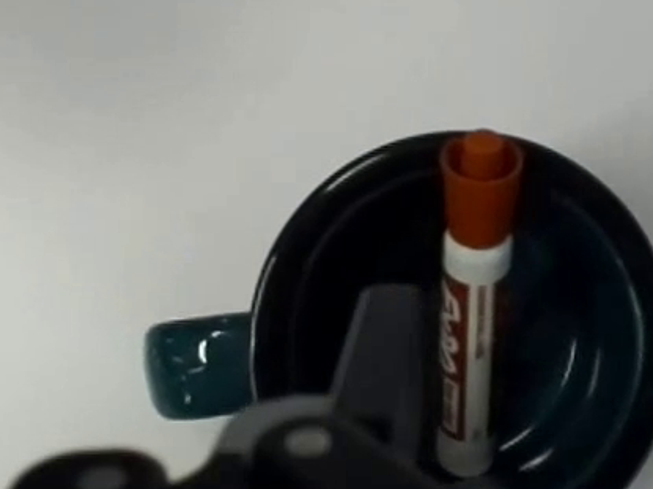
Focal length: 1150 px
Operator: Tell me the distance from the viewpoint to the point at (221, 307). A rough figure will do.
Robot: 37 centimetres
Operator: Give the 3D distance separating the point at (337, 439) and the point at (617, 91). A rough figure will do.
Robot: 28 centimetres
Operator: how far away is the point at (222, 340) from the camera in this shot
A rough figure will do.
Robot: 30 centimetres
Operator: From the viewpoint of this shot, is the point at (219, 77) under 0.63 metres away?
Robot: yes
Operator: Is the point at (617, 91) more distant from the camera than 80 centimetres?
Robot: no
